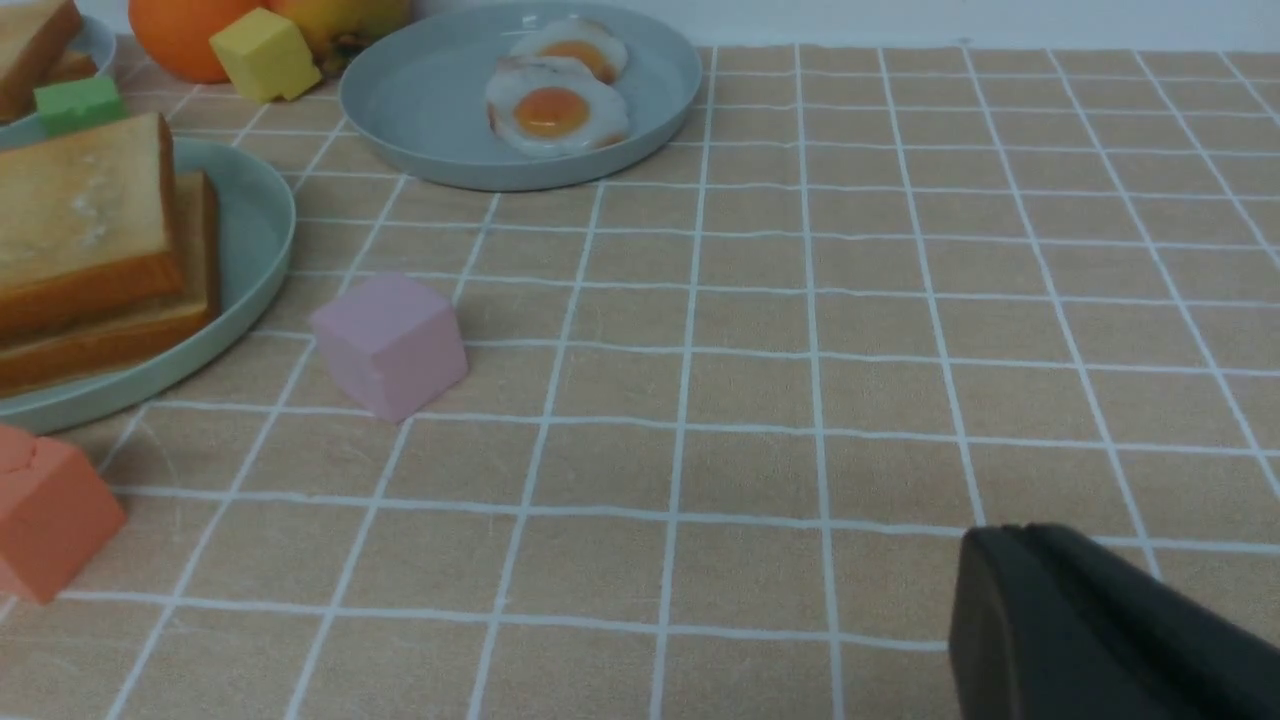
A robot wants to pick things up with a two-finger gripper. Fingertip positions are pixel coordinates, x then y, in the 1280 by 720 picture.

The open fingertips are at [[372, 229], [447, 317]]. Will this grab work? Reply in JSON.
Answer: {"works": false, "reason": "finger_hits_object"}

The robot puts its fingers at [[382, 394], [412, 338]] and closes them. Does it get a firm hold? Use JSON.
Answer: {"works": false, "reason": "too_narrow"}

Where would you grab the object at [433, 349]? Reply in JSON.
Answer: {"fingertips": [[312, 425], [491, 325]]}

